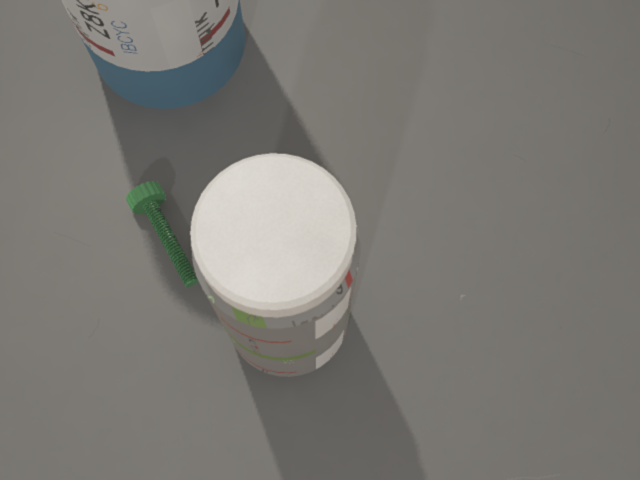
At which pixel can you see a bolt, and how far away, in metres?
(150, 205), 0.393 metres

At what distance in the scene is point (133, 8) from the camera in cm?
33.8

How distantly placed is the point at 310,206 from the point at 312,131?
6.77 inches

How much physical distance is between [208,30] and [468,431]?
0.772 feet

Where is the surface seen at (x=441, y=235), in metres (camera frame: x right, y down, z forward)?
(0.064, -0.002, 0.403)

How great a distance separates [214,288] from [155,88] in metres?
0.188

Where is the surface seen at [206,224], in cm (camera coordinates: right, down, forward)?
(-3.8, -0.5, 25.5)

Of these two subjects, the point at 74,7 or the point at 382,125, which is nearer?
the point at 74,7

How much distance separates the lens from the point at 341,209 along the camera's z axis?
257mm

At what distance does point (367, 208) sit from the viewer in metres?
0.408

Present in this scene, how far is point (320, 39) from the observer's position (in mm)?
441

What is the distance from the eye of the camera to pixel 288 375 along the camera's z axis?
0.369m

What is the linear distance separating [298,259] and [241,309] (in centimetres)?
2.7

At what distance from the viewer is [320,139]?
420 millimetres

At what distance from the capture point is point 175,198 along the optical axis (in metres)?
0.409

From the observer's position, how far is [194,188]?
0.411 m

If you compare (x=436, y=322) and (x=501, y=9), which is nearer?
(x=436, y=322)

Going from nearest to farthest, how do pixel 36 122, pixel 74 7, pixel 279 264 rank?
pixel 279 264, pixel 74 7, pixel 36 122
